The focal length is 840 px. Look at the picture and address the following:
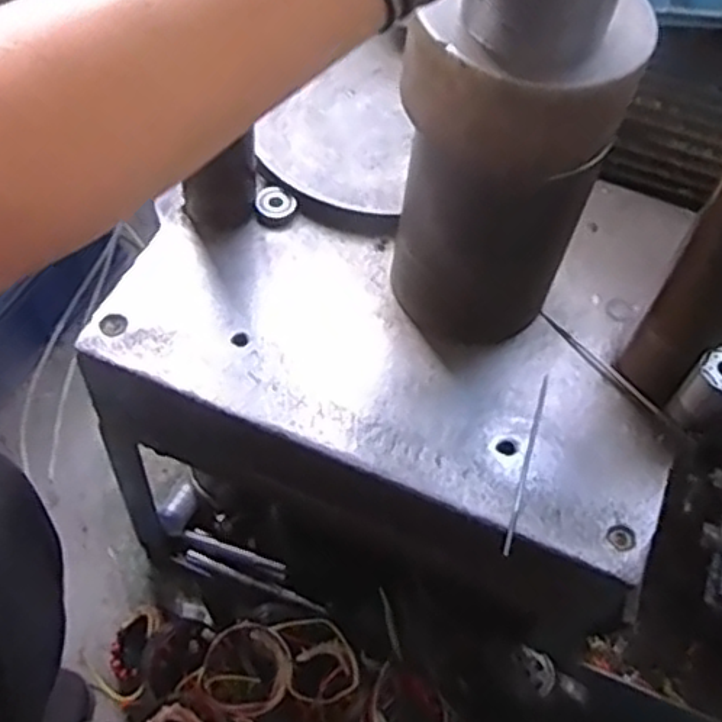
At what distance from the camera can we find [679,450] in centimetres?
64.2

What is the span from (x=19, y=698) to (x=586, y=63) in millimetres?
549

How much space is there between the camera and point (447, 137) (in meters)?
0.53

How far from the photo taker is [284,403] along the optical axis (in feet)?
2.10

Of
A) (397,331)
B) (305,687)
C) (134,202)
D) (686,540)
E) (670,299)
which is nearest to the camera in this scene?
(134,202)

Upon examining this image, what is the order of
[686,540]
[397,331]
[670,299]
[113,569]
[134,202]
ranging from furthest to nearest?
1. [113,569]
2. [686,540]
3. [397,331]
4. [670,299]
5. [134,202]

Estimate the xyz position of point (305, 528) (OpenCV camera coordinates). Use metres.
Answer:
(-0.064, 0.192, 0.954)

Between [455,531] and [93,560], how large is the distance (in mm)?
520

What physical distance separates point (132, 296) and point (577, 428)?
0.37m

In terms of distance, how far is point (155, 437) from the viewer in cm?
76.3

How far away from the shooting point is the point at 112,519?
1049mm

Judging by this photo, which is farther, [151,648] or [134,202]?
[151,648]

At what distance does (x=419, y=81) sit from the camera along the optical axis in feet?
1.73

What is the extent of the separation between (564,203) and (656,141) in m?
0.38

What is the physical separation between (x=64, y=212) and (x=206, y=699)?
634 millimetres

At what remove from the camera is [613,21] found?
0.52 metres

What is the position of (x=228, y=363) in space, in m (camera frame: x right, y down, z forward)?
(-0.105, 0.002, 0.660)

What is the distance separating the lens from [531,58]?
0.49 m

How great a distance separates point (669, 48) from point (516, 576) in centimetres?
54.9

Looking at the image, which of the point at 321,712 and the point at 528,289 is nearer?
the point at 528,289

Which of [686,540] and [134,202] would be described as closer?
[134,202]

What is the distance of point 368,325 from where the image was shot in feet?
2.26

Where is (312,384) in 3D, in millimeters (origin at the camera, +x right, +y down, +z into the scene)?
(-38, 19, 651)
